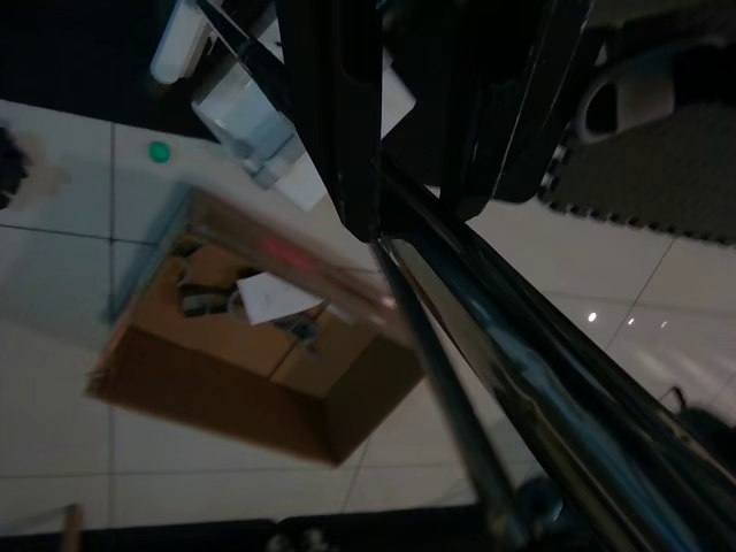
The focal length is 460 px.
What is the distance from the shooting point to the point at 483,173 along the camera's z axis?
3.19 inches

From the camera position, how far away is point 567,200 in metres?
0.792

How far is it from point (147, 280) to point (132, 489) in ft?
1.835

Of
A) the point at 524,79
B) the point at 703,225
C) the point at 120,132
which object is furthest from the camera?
the point at 703,225

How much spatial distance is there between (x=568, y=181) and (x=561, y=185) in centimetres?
1.4

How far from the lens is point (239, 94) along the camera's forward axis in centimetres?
57.4

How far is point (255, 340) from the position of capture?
0.759 m

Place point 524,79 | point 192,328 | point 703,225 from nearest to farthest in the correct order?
point 524,79 < point 192,328 < point 703,225

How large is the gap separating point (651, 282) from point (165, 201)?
0.941 metres

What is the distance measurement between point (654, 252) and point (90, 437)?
1126mm

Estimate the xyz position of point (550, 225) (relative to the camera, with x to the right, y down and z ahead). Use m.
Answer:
(0.333, -0.098, 0.823)

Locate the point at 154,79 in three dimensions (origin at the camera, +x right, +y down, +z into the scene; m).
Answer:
(-0.255, -0.243, 0.553)

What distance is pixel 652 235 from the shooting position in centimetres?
89.2

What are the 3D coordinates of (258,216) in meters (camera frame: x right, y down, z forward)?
(-0.156, -0.092, 0.667)

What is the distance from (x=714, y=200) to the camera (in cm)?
86.8

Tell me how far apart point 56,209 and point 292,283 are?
13.08 inches

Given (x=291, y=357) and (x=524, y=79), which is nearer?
(x=524, y=79)

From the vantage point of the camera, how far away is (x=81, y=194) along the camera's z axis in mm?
597

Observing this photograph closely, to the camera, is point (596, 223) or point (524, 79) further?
point (596, 223)

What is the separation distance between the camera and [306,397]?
33.07 inches

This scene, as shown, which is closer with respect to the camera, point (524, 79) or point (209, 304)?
point (524, 79)

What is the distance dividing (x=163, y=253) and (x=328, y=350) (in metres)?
0.355

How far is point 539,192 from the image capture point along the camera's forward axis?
77.9 centimetres
